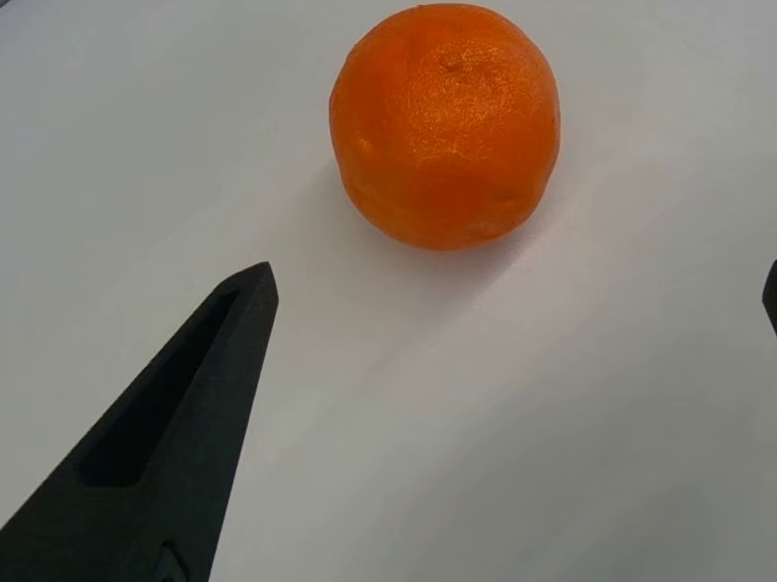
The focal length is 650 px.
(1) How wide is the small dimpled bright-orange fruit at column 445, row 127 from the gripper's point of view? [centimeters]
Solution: 6.9
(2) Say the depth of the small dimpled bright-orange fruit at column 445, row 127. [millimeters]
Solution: 179
